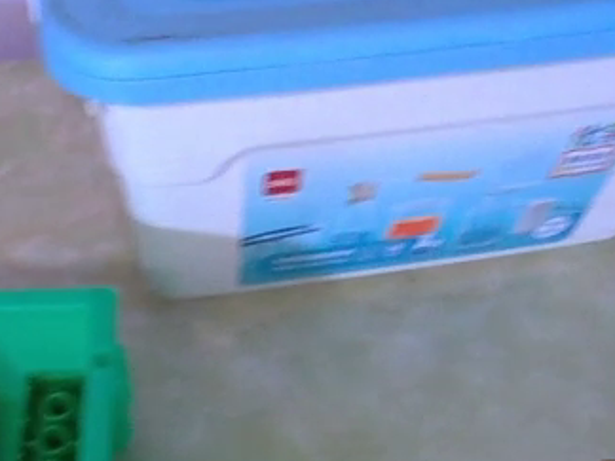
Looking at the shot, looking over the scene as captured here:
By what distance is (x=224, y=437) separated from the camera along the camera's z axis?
0.347 meters

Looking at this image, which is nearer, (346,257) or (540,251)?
(346,257)

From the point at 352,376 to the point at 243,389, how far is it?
54 mm

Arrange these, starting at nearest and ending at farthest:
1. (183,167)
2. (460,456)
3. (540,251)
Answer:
1. (183,167)
2. (460,456)
3. (540,251)

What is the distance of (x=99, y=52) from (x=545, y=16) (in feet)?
0.515

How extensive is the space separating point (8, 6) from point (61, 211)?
0.591ft

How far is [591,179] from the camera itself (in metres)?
0.380

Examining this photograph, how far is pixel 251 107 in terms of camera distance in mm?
277

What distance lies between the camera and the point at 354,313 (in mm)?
400

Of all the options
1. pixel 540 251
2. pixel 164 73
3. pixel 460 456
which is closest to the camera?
pixel 164 73

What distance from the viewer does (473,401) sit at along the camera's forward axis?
14.71 inches

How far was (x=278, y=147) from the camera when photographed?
0.303 metres

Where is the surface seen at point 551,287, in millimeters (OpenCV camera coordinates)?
(131, 31, 424)

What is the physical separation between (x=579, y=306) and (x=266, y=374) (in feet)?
0.568

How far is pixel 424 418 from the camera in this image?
0.365 m

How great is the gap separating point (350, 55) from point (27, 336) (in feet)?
0.570

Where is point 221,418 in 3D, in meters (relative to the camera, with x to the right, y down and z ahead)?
(-0.042, 0.090, 0.353)

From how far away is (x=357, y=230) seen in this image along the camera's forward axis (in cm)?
36.6

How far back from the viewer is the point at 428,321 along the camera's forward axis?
1.315ft

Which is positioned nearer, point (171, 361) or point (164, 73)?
point (164, 73)

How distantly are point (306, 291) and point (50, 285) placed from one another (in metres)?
0.140

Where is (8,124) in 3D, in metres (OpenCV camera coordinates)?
(-0.199, -0.071, 0.470)

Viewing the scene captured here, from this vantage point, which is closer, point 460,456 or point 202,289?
point 460,456
